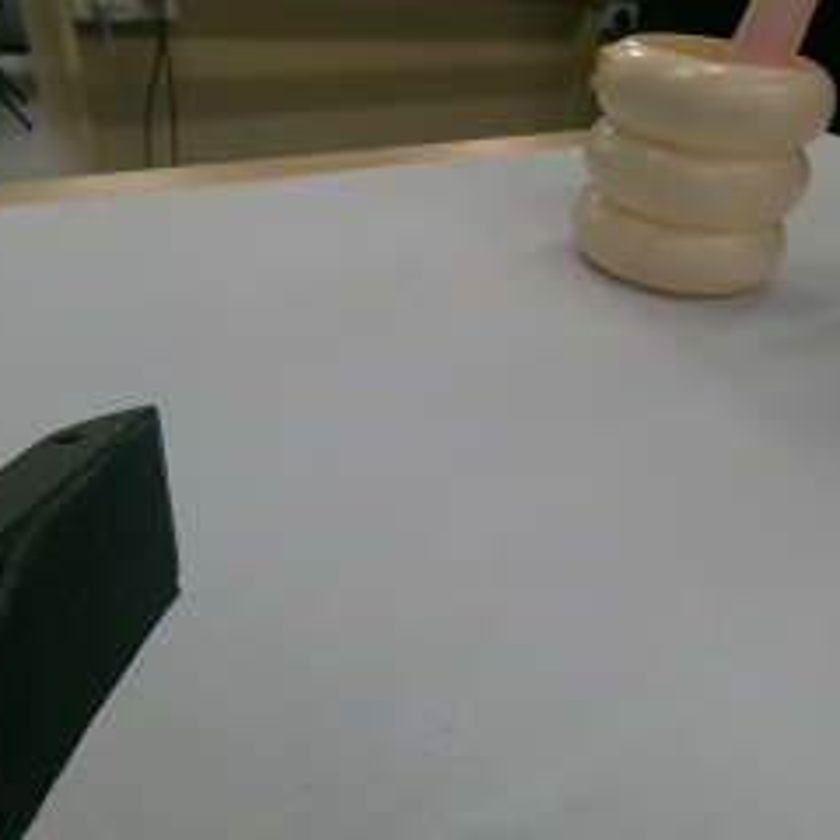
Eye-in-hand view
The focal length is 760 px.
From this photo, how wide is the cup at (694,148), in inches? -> 3.8 inches
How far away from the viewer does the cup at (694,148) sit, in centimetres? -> 31.8 centimetres
